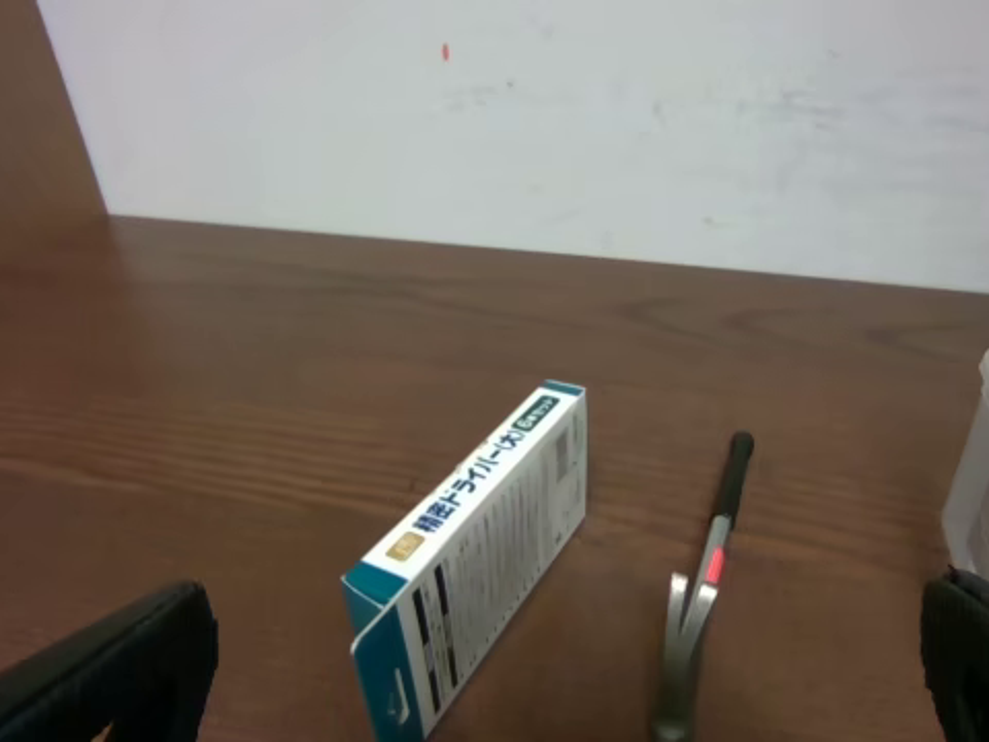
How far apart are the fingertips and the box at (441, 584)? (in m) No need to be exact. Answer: 0.14
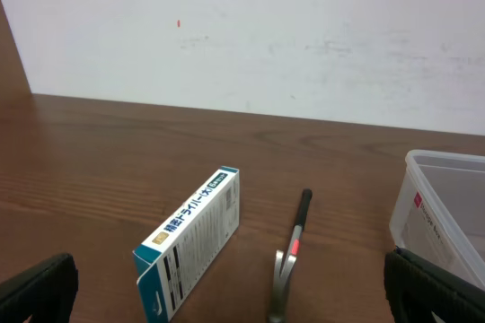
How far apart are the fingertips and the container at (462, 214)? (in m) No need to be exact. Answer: 0.34
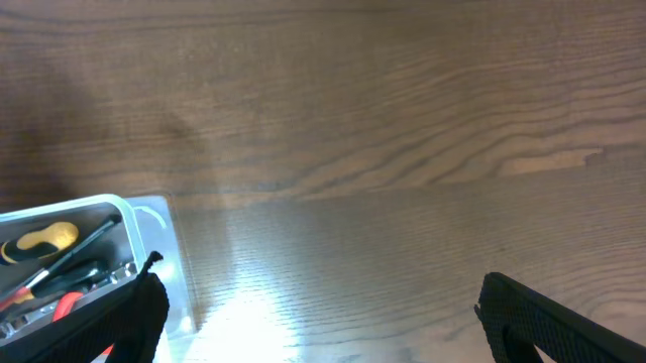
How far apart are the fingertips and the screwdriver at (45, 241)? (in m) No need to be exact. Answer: 0.34
